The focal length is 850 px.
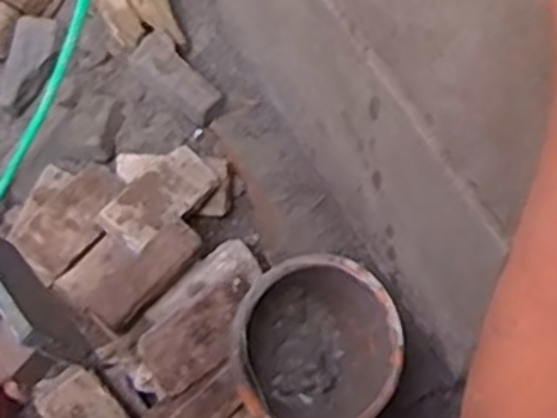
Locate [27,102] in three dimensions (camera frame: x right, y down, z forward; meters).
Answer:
(-0.531, -0.227, 1.811)

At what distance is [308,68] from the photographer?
4.166ft

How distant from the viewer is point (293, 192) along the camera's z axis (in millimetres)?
1644

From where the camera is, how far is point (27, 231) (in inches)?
57.65

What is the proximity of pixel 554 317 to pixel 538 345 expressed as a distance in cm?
1.5

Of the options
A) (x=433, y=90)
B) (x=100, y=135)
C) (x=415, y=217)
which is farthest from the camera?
(x=100, y=135)

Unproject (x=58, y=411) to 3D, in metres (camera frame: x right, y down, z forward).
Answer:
(-0.344, 0.317, 1.361)

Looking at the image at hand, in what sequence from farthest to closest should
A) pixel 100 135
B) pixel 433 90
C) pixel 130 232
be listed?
pixel 100 135, pixel 130 232, pixel 433 90

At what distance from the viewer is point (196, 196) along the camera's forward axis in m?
1.49

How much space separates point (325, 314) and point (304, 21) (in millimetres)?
472

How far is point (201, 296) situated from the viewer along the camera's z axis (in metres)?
1.39

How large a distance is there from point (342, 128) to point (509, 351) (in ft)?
3.15

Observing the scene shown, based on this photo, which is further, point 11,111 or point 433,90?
point 11,111

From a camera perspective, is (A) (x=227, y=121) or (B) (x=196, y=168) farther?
(A) (x=227, y=121)

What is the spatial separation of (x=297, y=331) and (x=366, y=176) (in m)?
0.27

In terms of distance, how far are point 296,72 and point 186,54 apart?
54.4 centimetres

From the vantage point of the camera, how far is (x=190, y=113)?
1.70 metres

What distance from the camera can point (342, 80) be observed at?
115.9 cm

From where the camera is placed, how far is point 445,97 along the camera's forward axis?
2.737 ft

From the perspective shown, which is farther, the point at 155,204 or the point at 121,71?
the point at 121,71

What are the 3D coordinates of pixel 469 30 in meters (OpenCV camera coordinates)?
(0.161, -0.151, 0.703)

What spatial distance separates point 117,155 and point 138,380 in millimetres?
457

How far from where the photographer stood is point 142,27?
1.77 meters
